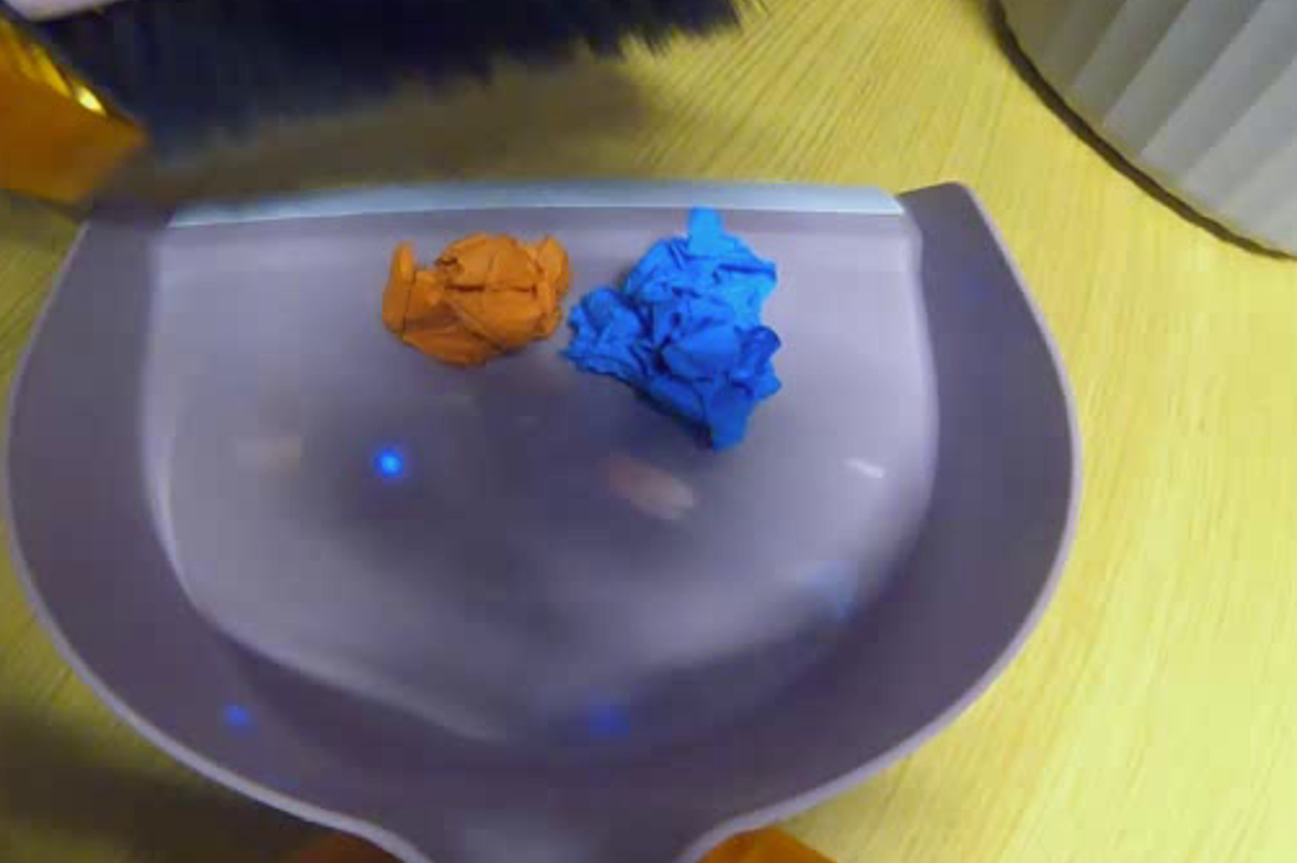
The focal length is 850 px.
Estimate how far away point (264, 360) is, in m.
0.175
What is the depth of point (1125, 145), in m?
0.189
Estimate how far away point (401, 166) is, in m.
0.210
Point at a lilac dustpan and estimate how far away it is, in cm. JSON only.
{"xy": [551, 520], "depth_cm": 16.5}
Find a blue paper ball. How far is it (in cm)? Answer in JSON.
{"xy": [685, 326], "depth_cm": 16.5}
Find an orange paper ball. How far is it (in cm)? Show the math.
Location: (476, 298)
Edges: (383, 299), (567, 299)
Apparent span = 567 - 383 = 184 px
Actual span ≈ 3.8 cm
Depth = focal length × actual span / apparent span = 850 × 3.8 / 184 = 17.6 cm
